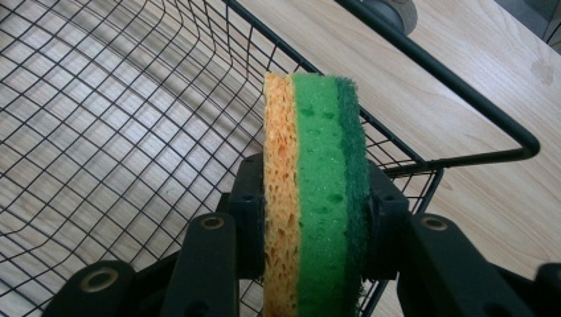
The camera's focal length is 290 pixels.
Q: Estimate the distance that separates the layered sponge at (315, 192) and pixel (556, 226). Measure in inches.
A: Just about 10.4 in.
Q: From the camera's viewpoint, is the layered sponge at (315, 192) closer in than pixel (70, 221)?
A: Yep
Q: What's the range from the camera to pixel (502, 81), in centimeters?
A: Approximately 24.4 cm.
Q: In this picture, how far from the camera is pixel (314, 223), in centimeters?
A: Around 7.3 cm.
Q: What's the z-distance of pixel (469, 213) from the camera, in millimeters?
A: Approximately 212 mm.
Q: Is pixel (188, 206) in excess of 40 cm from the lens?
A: Nope
